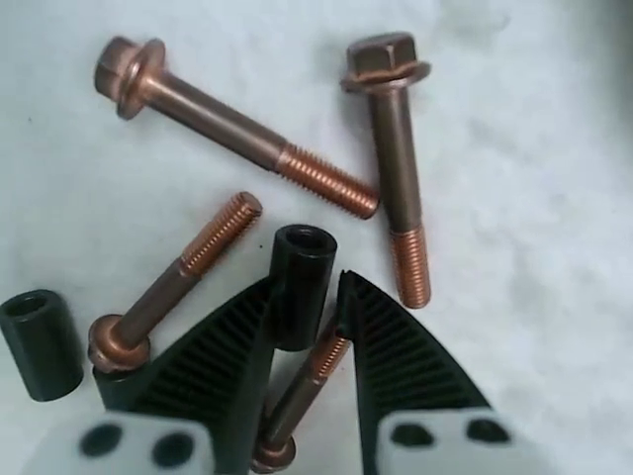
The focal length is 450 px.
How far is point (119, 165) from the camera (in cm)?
13.6
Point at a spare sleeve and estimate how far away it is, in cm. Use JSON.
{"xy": [40, 340], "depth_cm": 15.1}
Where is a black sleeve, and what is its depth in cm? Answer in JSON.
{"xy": [300, 296], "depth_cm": 12.3}
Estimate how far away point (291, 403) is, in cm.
16.2
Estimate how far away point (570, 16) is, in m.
0.10
